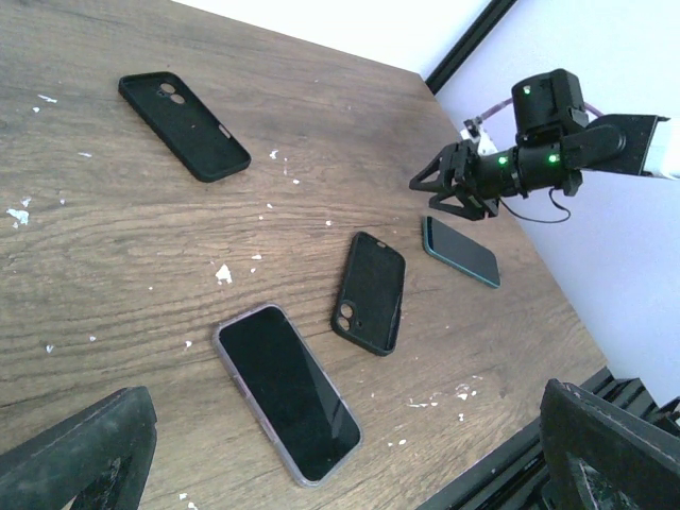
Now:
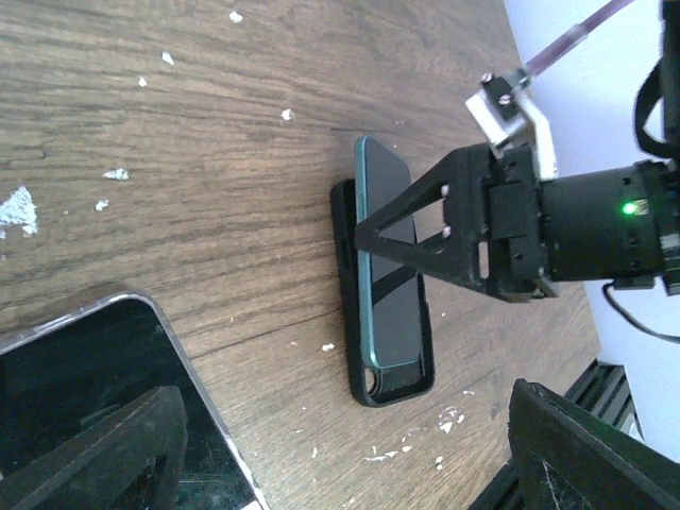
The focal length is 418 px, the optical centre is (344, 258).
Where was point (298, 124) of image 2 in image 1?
[335, 227]
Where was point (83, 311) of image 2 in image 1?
[254, 311]
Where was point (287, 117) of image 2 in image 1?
[329, 224]
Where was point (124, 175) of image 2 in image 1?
[260, 257]
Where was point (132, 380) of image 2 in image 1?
[277, 341]
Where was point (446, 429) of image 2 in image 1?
[463, 398]
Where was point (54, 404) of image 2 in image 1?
[249, 346]
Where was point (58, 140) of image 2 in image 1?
[233, 245]
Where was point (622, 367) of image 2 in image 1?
[637, 379]
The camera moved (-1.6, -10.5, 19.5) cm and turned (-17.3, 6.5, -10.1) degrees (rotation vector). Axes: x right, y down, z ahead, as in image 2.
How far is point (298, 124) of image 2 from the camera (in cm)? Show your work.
Same point in image 1: (335, 227)
Lens distortion: small
With the camera's turn undone = (335, 227) rotated by (17.3, -6.5, 10.1) degrees = (303, 87)
Shift in y = 87 − 124 = -37 px
Pixels from centre = 87 − 258 = -171 px
Depth = (focal length × move down − pixels from centre × move ahead) ÷ shift = (418 × (-10.5) − (-171) × 19.5) ÷ (-37) = (-4389 − (-3334.5)) ÷ (-37) = -1054.5 ÷ (-37) = 28.5 cm
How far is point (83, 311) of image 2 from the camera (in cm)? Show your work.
Same point in image 1: (254, 311)
Lens distortion: small
With the camera's turn undone = (254, 311) rotated by (17.3, -6.5, 10.1) degrees = (204, 162)
Shift in y = 162 − 311 = -149 px
Pixels from centre = 162 − 258 = -96 px
Depth = (focal length × move down − pixels from centre × move ahead) ÷ shift = (418 × (-10.5) − (-96) × 19.5) ÷ (-149) = (-4389 − (-1872)) ÷ (-149) = -2517 ÷ (-149) = 16.9 cm
